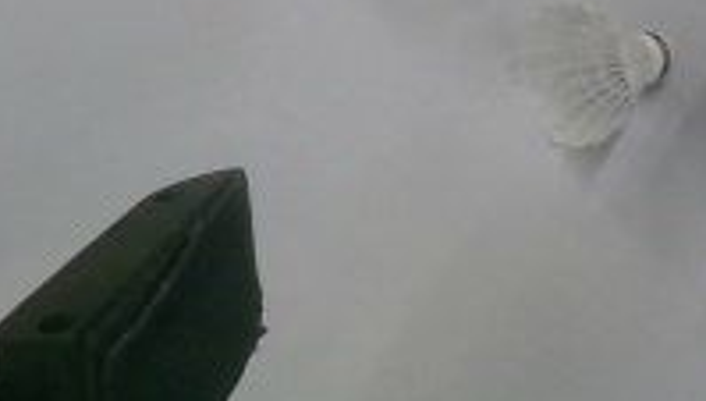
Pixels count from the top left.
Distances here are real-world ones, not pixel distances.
How far would I have to move to get from pixel (519,264) to pixel (526,377) in a straight line?
4.7 centimetres

Pixel (477,353) from pixel (587,200), distance?
9.0 centimetres

Looking at this photo, what's the depth of pixel (526,377)?
30.3 centimetres

For this image, determine the depth of pixel (519,264).
32.0 centimetres

Calculate the distance from pixel (271,243) to pixel (427,306).
6.5 centimetres

How far away does pixel (587,200) sit from the point where this was shot?
33.8 centimetres

What's the range from the camera to pixel (271,243)?
30.2 centimetres

